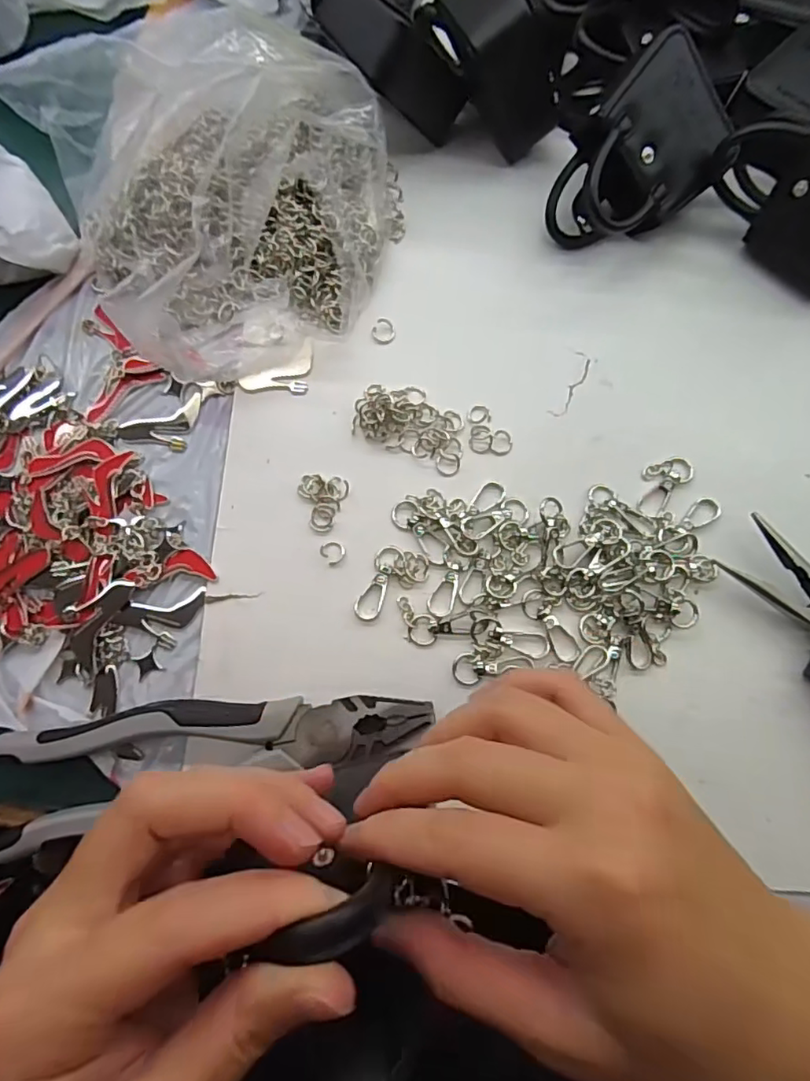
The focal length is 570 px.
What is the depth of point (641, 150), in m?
0.288
